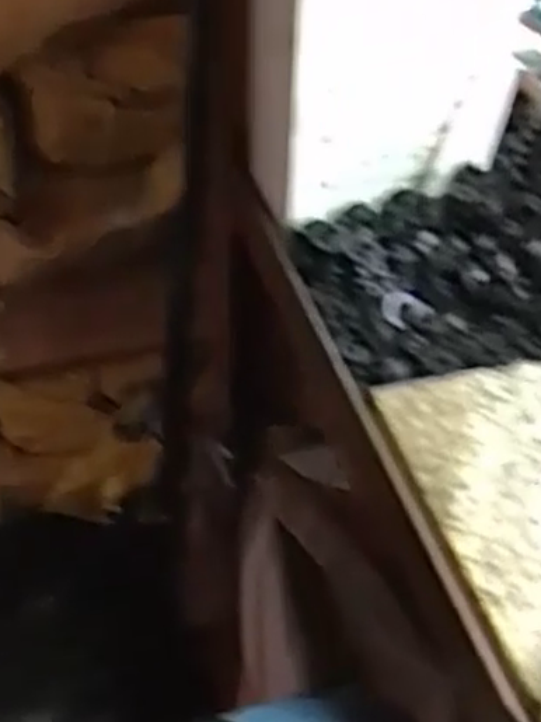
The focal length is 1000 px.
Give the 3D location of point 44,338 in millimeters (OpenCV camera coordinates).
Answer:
(-276, -25, 1266)

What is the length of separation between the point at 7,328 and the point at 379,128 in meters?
0.81

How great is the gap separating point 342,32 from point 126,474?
88.2 centimetres

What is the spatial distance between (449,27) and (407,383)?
0.614ft

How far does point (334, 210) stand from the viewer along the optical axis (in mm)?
557

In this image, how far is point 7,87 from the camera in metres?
1.05

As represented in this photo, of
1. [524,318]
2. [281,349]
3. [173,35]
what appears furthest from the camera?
[173,35]

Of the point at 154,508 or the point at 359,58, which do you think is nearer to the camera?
the point at 359,58

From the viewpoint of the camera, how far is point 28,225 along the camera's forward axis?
3.680ft

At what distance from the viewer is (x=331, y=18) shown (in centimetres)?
49.0

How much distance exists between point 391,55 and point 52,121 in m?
0.62

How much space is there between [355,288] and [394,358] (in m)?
0.04

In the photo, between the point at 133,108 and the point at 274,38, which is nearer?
the point at 274,38

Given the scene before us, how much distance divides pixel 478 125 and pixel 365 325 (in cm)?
14.5

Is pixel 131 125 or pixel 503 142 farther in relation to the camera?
pixel 131 125

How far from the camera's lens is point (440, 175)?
556mm

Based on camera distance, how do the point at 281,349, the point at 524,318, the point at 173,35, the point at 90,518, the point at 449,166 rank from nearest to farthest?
the point at 524,318 < the point at 449,166 < the point at 281,349 < the point at 173,35 < the point at 90,518

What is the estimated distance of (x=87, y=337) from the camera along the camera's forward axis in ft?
4.19

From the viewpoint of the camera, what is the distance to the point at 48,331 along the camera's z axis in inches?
49.92

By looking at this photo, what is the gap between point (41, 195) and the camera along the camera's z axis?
1105mm

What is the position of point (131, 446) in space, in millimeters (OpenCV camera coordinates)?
(-178, 111, 1297)

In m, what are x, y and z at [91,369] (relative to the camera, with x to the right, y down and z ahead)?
(-0.222, 0.013, 1.284)

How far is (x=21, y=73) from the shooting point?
40.84 inches
